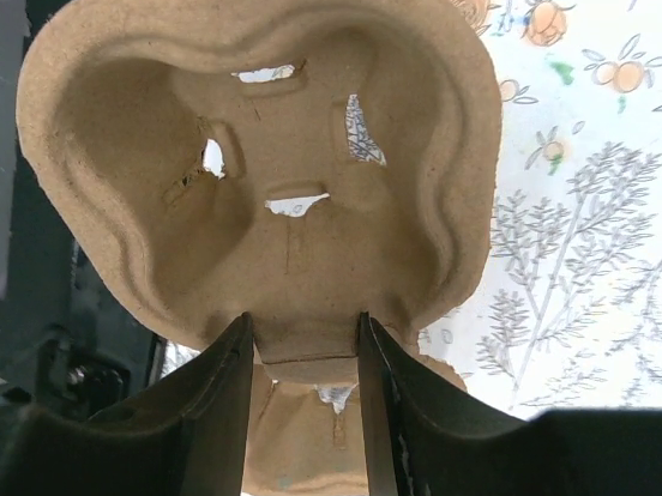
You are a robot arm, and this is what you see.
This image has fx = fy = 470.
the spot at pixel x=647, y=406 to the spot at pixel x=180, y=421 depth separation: 17.5 centimeters
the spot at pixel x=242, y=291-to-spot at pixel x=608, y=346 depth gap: 8.5 centimeters
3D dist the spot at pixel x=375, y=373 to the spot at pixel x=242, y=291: 6.7 centimeters
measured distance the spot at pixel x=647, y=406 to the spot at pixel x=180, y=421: 26.1 centimeters
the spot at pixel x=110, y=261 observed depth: 12.4 centimeters
